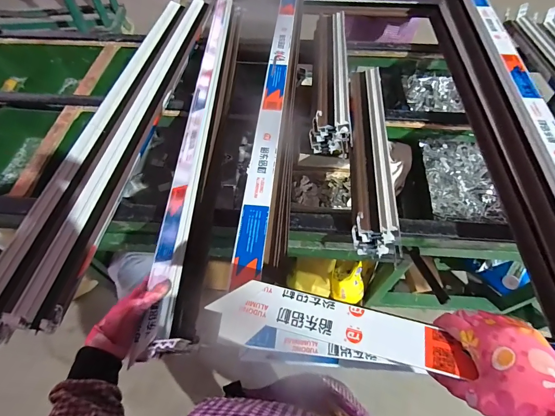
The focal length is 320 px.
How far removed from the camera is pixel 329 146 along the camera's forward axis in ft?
2.480

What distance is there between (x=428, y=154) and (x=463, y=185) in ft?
0.432

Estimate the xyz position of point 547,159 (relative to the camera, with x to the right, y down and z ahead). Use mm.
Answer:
(497, -90, 580)

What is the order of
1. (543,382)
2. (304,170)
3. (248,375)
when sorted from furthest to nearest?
(248,375)
(304,170)
(543,382)

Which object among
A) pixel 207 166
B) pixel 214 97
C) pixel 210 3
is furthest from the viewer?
pixel 210 3

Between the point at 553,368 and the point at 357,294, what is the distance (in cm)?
81.5

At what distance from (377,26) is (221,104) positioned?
90.6 centimetres

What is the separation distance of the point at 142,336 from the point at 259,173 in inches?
12.25

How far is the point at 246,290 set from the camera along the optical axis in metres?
0.374

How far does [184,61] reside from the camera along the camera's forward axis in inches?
35.37

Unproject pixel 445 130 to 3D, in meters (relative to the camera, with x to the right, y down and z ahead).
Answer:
(0.457, -0.213, 0.851)

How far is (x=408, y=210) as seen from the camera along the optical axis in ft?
3.030

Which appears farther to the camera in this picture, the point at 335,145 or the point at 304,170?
the point at 304,170

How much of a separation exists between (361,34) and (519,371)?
4.465 ft

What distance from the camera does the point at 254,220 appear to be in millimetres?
504

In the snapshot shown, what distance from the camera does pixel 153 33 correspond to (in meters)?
0.952

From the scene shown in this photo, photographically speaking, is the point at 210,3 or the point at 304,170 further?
the point at 210,3

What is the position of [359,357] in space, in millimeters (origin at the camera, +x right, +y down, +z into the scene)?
(101, 183, 411)

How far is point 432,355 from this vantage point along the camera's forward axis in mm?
341

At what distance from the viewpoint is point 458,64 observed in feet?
3.012

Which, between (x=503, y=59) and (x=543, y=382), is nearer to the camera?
(x=543, y=382)

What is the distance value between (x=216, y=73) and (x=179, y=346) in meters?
0.679

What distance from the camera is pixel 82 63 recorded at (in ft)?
3.626
